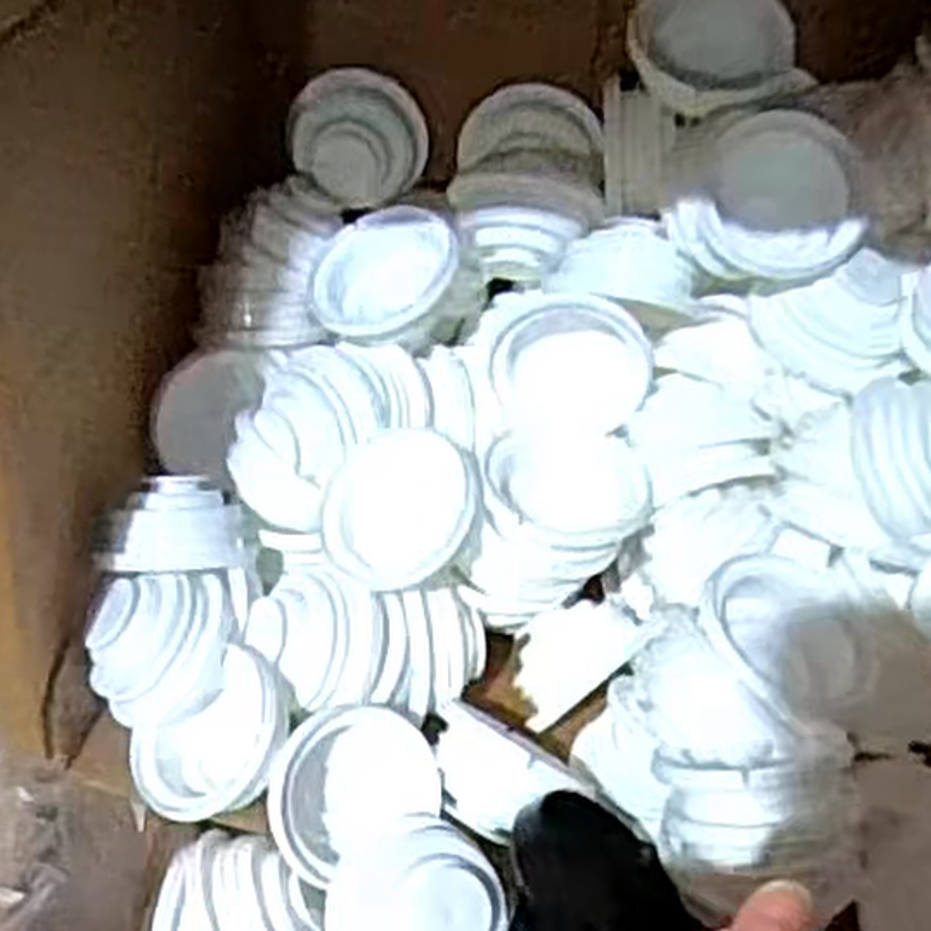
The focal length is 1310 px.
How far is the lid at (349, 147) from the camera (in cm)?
75.8
